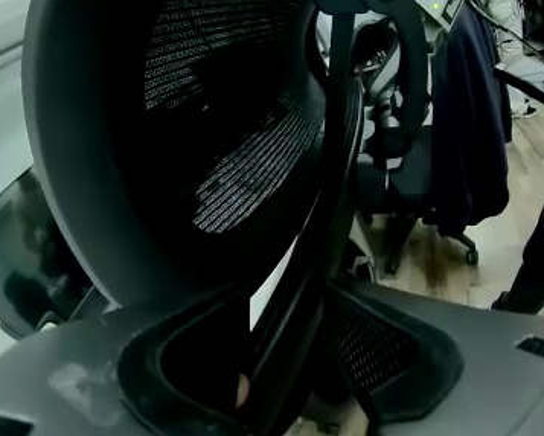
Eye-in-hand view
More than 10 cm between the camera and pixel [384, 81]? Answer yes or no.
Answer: yes
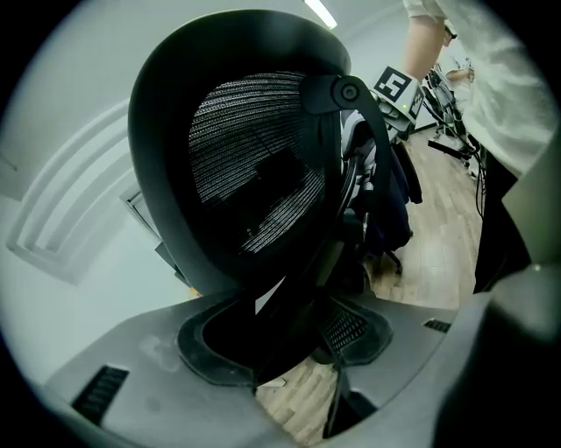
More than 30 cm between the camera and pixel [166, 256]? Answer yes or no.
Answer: yes
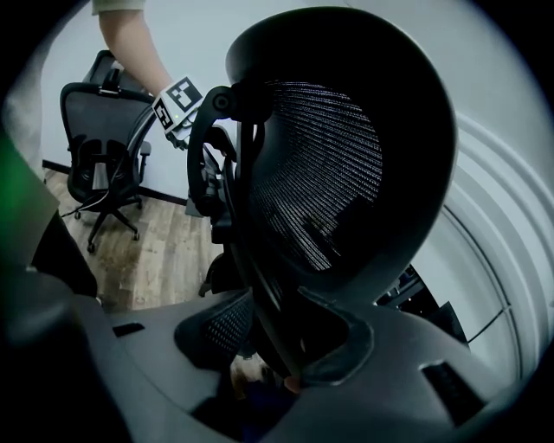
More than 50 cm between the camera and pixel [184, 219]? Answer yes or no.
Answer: yes
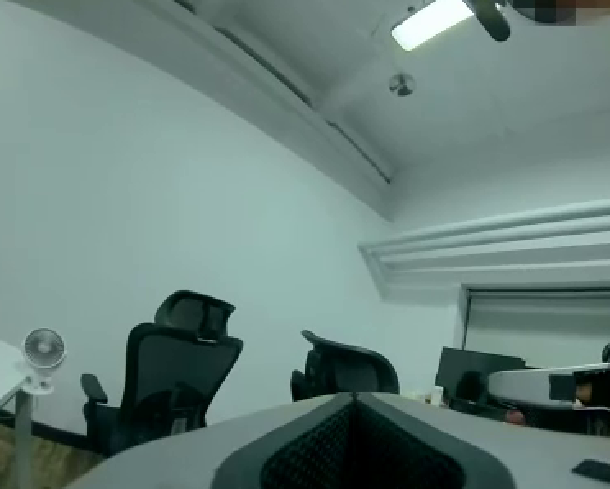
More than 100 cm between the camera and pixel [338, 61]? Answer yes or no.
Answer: yes
